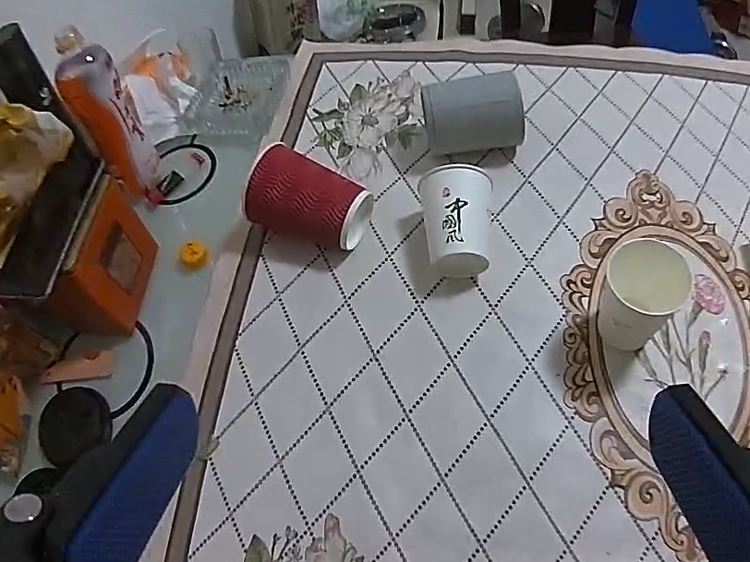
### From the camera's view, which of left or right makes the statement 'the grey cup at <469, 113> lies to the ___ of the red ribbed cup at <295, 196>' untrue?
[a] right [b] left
b

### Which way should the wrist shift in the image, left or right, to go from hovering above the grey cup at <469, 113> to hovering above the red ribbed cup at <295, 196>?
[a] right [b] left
b

